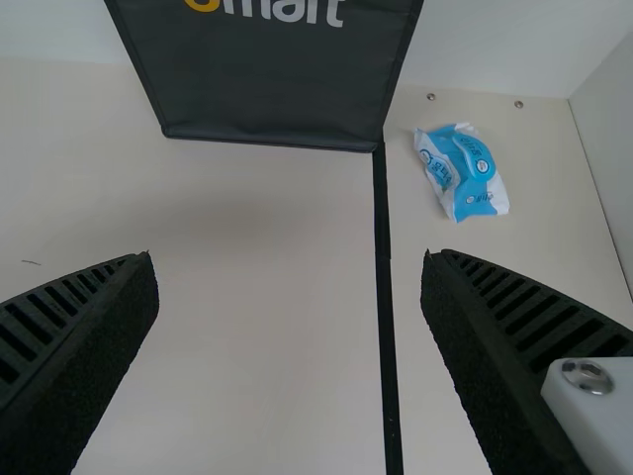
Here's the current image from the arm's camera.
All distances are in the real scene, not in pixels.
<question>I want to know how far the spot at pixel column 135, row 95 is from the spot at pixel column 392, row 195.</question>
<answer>38.7 centimeters</answer>
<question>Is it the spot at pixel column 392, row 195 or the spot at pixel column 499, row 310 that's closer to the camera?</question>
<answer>the spot at pixel column 499, row 310</answer>
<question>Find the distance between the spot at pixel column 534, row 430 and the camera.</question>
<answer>5.9 centimeters</answer>
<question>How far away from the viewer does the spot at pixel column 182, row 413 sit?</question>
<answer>38.2 centimeters</answer>
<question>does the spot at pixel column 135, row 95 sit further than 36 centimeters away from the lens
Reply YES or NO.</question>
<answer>YES</answer>
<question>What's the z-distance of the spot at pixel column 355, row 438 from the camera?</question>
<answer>38.5 centimeters</answer>
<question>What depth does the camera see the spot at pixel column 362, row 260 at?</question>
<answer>46.7 centimeters</answer>
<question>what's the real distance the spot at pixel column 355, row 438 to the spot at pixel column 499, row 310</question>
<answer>35.3 centimeters</answer>
